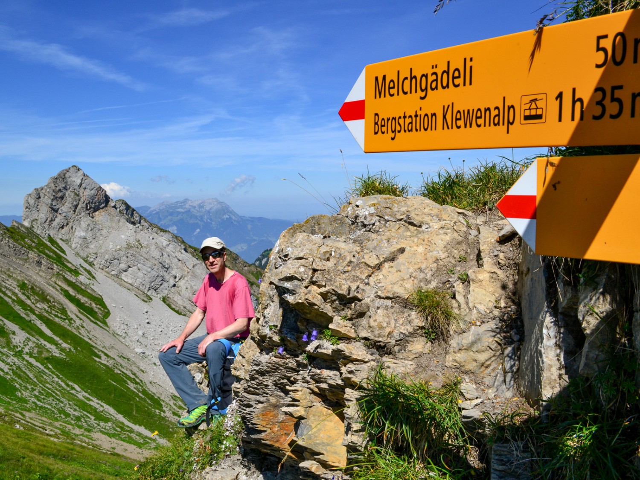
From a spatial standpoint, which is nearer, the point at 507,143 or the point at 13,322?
the point at 507,143

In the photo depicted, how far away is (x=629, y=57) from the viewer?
2.54 m

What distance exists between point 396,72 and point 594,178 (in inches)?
69.1

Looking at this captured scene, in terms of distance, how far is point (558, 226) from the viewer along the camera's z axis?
2.95 m

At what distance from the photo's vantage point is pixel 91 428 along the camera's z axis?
56812 mm

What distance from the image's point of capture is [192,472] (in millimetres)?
7102

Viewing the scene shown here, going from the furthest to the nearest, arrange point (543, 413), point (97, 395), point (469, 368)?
1. point (97, 395)
2. point (469, 368)
3. point (543, 413)

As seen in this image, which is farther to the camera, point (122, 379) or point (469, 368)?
point (122, 379)

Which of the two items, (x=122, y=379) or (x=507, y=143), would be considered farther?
(x=122, y=379)

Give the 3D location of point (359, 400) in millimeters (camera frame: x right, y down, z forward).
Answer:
(415, 1710, 4613)

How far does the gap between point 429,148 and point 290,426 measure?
4463 millimetres

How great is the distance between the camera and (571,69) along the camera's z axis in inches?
109

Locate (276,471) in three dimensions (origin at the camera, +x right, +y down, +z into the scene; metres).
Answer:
(-0.65, 3.45, 6.46)

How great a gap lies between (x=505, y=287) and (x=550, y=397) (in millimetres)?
1598

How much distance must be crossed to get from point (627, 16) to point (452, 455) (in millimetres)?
3722

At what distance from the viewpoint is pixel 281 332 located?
20.4ft

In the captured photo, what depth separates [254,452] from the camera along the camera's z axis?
22.6 ft

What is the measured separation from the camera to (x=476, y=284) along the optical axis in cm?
522

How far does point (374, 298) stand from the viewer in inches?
216

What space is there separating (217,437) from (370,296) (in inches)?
157

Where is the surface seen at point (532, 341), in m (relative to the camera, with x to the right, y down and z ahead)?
(2.08, 1.00, 4.26)

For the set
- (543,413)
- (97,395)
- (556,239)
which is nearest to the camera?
(556,239)

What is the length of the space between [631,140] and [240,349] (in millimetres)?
6002
